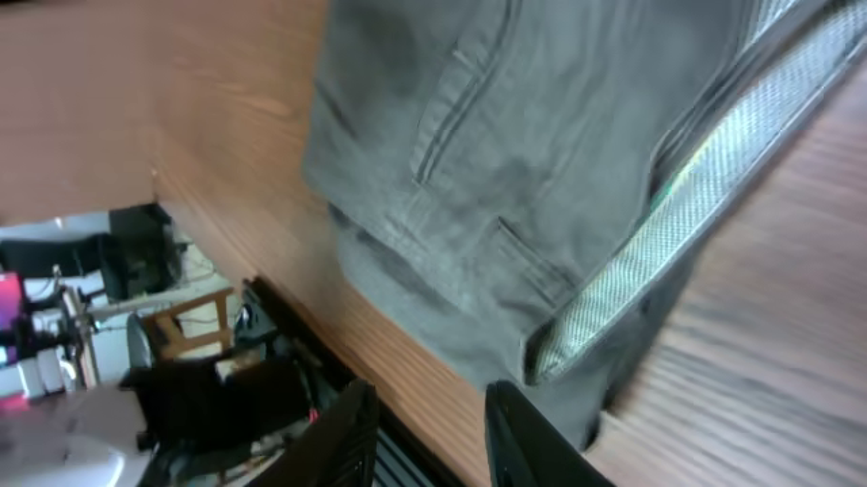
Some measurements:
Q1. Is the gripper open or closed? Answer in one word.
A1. Open

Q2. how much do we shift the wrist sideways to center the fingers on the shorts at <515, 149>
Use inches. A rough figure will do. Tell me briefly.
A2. Just about 2 inches to the right.

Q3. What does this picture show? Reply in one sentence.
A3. A black gripper is near a grey garment lying on a wooden table, with a cluttered room blurred in the background.

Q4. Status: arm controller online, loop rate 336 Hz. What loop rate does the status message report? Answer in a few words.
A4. 336 Hz

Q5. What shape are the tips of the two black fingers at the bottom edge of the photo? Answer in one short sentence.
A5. They taper to narrow tips.

